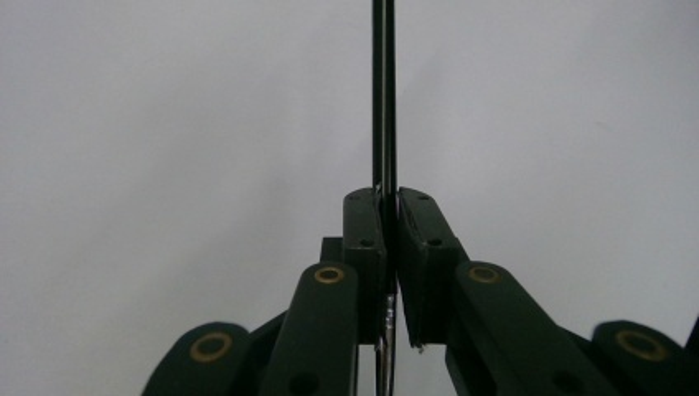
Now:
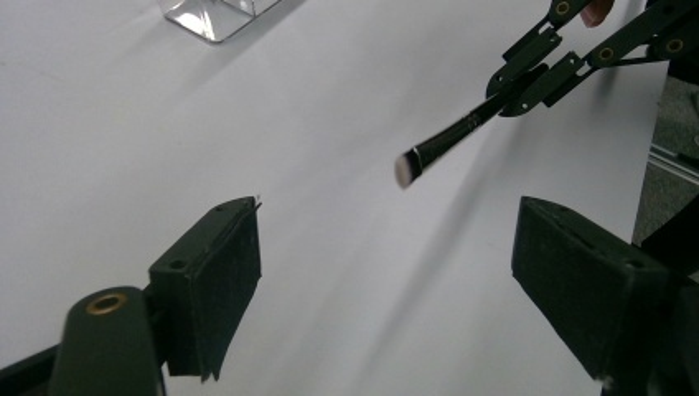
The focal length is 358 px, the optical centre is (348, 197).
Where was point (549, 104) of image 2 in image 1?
moved
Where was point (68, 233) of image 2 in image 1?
[142, 84]
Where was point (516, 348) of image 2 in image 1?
[615, 232]
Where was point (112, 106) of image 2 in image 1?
out of view
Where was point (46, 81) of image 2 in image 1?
out of view
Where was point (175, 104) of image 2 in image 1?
out of view
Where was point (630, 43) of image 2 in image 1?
moved
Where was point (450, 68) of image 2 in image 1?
out of view
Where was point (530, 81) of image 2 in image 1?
moved
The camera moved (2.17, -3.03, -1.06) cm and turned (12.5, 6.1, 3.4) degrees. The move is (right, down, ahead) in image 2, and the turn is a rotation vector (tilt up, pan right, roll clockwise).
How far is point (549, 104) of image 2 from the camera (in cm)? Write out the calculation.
Same point in image 1: it moved, so can't triangulate
Depth ≈ 17.1 cm
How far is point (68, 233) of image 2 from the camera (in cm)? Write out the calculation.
Same point in image 1: (142, 84)
Lens distortion: small
Corrected for the turn = (142, 84) rotated by (-12.5, -6.1, -3.4) degrees = (93, 174)
Shift in y = 174 - 233 = -59 px
Pixels from centre = 174 - 197 = -23 px
Depth = (focal length · move down - pixels from centre · move ahead) / shift = (358 · (-3.03) - (-23) · (-1.06)) / (-59) = (-1084.74 - 24.38) / (-59) = -1109.12 / (-59) = 18.8 cm
